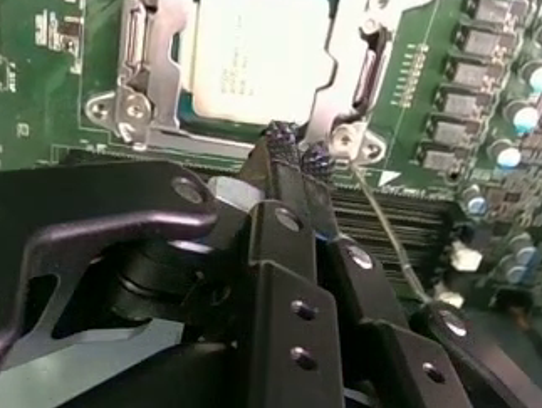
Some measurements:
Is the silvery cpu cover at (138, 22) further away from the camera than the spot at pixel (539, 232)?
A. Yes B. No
B
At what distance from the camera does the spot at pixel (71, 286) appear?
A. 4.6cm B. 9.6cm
B
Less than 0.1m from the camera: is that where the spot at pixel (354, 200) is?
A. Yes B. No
B
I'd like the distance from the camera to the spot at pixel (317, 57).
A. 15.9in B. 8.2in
B
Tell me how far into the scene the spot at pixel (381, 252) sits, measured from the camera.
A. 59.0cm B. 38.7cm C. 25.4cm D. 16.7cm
C
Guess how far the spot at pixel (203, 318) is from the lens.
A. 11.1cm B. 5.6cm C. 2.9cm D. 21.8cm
A
